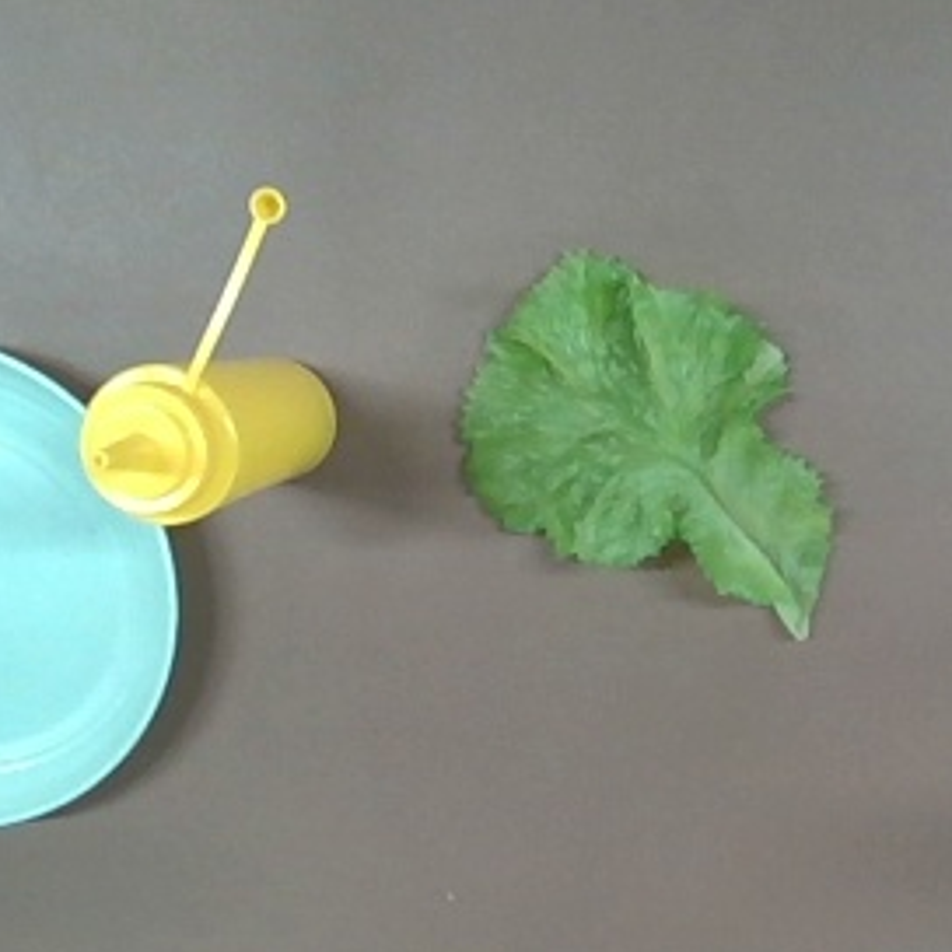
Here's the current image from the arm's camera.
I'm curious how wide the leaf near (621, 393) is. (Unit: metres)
About 0.140 m across.
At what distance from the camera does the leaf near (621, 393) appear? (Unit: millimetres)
I'd estimate 525 mm.
